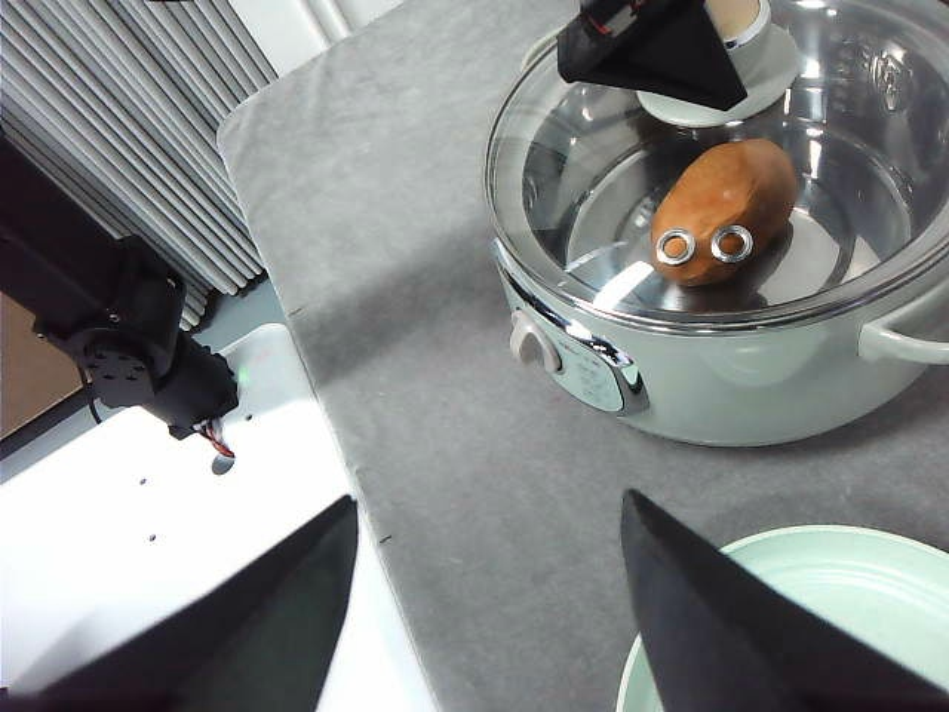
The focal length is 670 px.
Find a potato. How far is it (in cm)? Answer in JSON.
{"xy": [739, 184], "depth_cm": 34.9}
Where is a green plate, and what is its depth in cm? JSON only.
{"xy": [878, 585], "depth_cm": 32.1}
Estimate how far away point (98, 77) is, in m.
1.304
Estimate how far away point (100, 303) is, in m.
0.410
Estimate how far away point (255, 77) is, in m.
1.428
